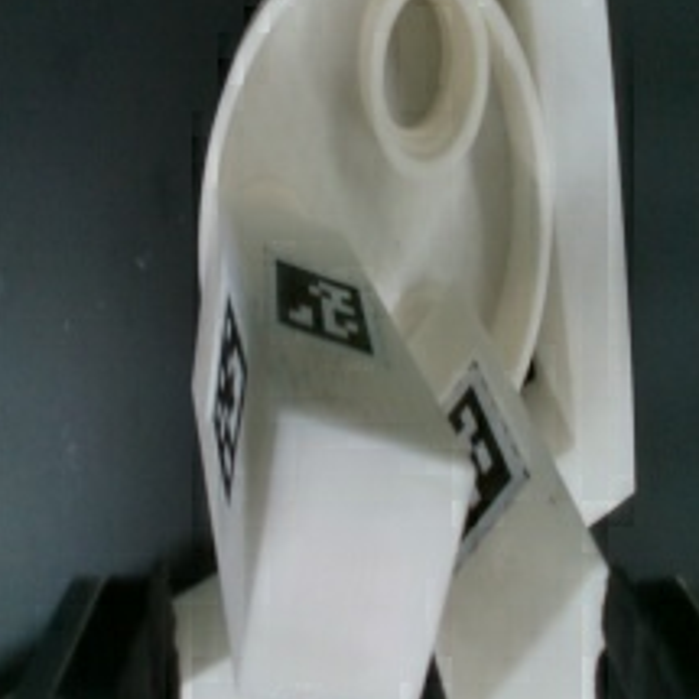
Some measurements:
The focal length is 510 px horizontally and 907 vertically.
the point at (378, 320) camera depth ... 11.6 centimetres
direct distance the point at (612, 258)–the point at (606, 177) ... 1.5 centimetres
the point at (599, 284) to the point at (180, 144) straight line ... 13.1 centimetres
